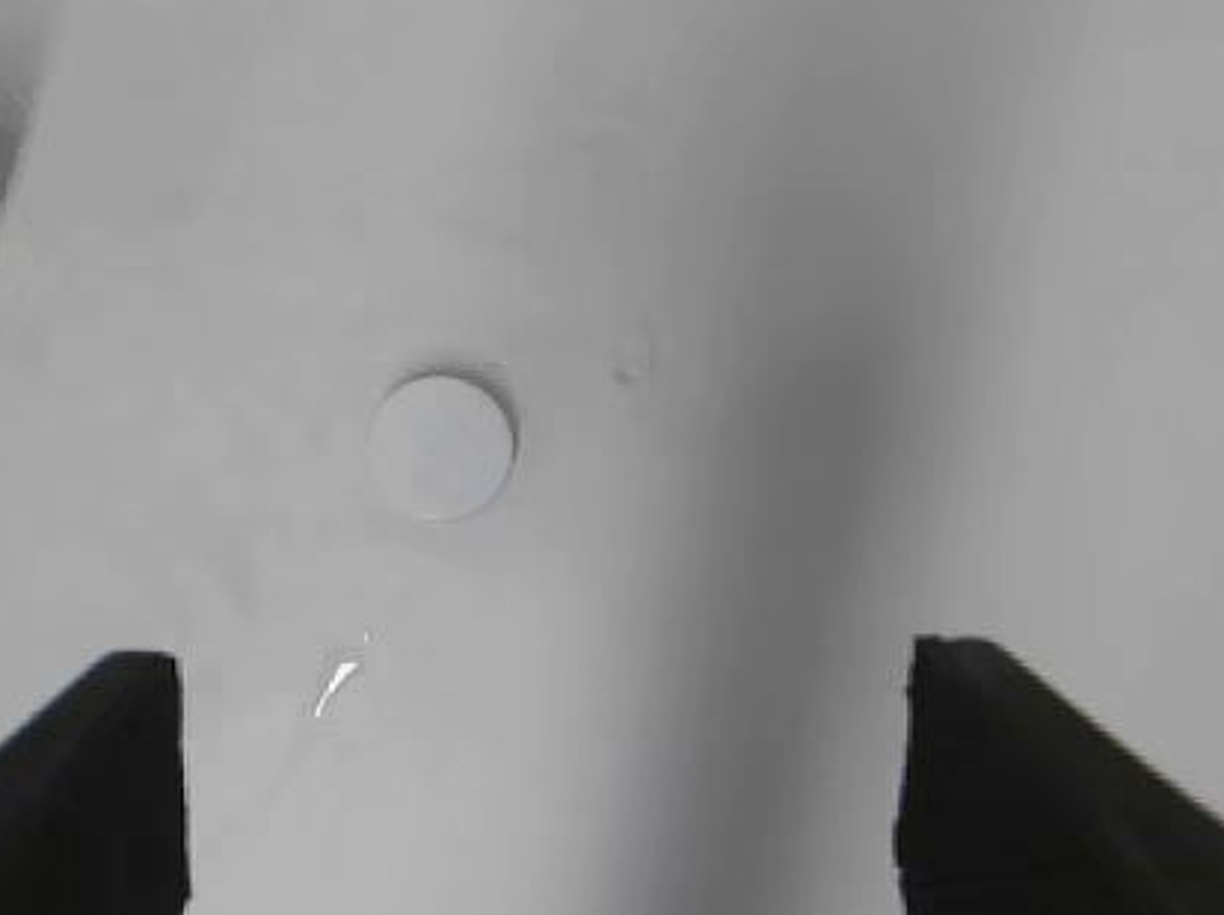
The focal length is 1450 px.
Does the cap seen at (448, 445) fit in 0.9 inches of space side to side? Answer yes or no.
No
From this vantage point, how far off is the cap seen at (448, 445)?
39.0 centimetres
